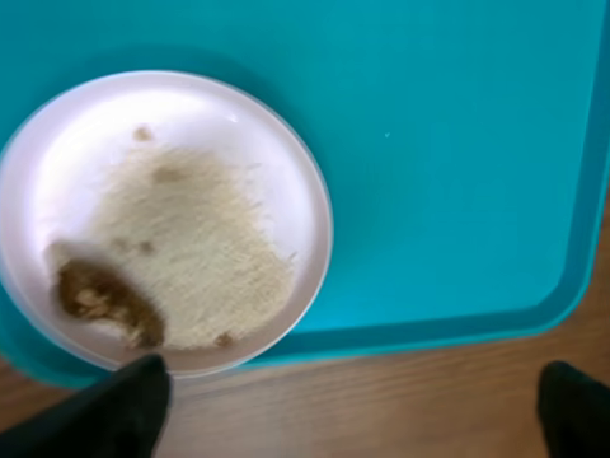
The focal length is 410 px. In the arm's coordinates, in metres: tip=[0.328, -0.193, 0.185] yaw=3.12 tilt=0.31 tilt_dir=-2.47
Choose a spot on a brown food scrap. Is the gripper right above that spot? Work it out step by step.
Brown food scrap: at (95, 294)
Going straight down, the gripper lands at: (288, 212)
Error right in the image ≈ -0.113 m
Error up in the image ≈ -0.040 m
Image right, in the arm's axes = (cos(yaw), sin(yaw)) = (cos(3.12), sin(3.12)) = (-1.000, 0.022)
Image up, in the arm's axes = (-sin(yaw), cos(yaw)) = (-0.022, -1.000)
Move = error right × image right + error up × image up = -0.113 × (-1.000, 0.022) + (-0.040) × (-0.022, -1.000) = (0.114, 0.038) m
New position = tip + move = (0.328, -0.193) + (0.114, 0.038) = (0.442, -0.155) m
Length of the move = √(0.114² + 0.038²) = 0.120 m
Lined up (within 0.02 m)? 0.120 ≥ 0.02, so no
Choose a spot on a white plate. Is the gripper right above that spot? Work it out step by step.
White plate: at (195, 113)
Going straight down, the gripper lands at: (288, 212)
Error right in the image ≈ -0.051 m
Error up in the image ≈ 0.060 m
Image right, in the arm's axes = (cos(yaw), sin(yaw)) = (cos(3.12), sin(3.12)) = (-1.000, 0.022)
Image up, in the arm's axes = (-sin(yaw), cos(yaw)) = (-0.022, -1.000)
Move = error right × image right + error up × image up = -0.051 × (-1.000, 0.022) + 0.060 × (-0.022, -1.000) = (0.050, -0.061) m
New position = tip + move = (0.328, -0.193) + (0.050, -0.061) = (0.378, -0.254) m
Length of the move = √(0.050² + (-0.061)²) = 0.079 m
Lined up (within 0.02 m)? 0.079 ≥ 0.02, so no
